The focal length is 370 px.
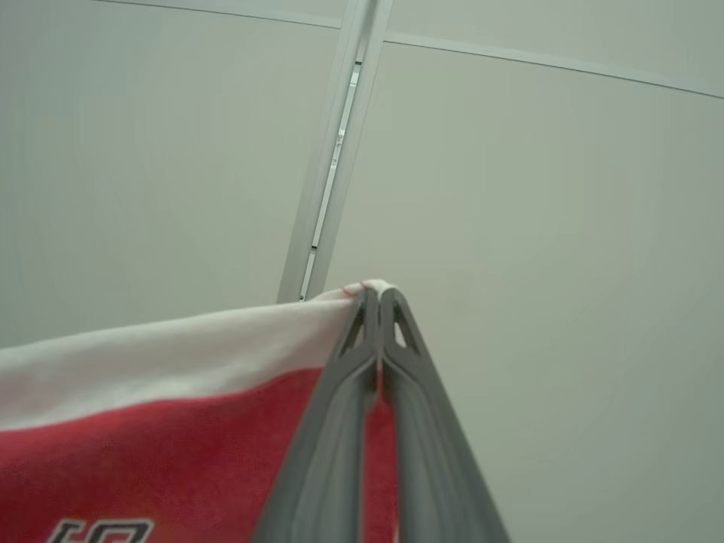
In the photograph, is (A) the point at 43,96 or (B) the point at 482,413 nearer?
(B) the point at 482,413

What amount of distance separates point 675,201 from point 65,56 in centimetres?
120.9

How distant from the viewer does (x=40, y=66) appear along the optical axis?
2.477 ft

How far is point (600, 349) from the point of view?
631 mm

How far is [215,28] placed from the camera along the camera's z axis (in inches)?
27.81

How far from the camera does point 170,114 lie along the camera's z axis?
2.342 feet

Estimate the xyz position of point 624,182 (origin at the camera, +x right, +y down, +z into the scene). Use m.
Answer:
(0.464, -0.158, 0.640)

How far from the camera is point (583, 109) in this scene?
65.6 cm

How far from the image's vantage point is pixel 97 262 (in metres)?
0.728

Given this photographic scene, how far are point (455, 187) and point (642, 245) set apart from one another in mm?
339

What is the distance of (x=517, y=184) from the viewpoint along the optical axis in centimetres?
66.4

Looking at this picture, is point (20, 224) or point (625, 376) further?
point (20, 224)

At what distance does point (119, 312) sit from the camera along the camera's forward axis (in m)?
0.721

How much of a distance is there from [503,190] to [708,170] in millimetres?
356

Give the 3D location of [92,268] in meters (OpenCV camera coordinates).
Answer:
(-0.530, -0.006, 0.729)

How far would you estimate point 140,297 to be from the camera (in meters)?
0.716

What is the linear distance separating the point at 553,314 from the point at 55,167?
3.299 feet

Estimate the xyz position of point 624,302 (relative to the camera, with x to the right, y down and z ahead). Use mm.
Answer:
(454, 53, 630)

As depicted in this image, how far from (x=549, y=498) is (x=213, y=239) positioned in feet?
2.493

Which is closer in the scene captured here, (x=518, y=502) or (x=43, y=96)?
(x=518, y=502)

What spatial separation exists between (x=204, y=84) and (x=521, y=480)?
0.927 m
